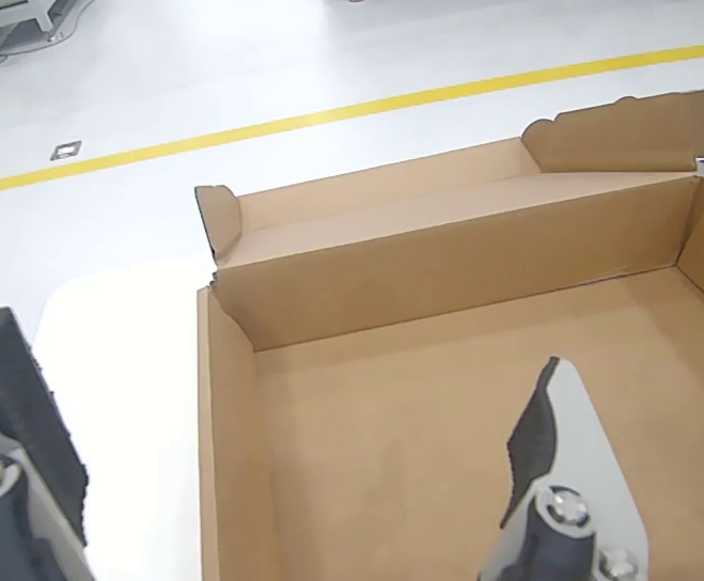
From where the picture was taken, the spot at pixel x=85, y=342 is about 37.2 cm away.
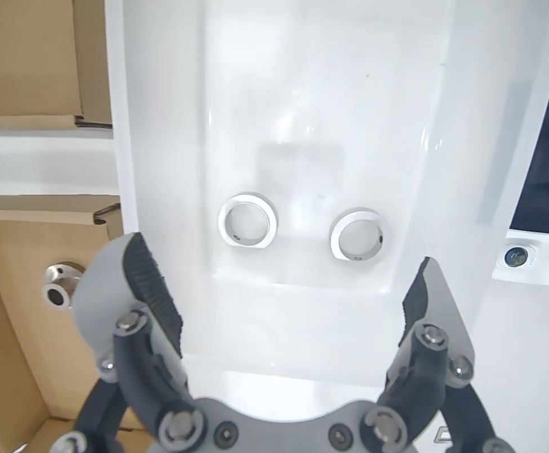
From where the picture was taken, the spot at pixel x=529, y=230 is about 55.3 cm away.
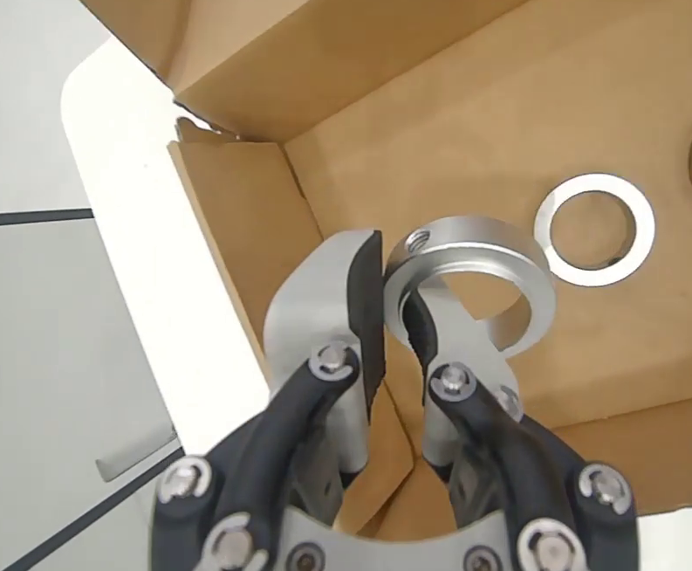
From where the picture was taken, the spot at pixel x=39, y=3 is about 139.3 cm away.
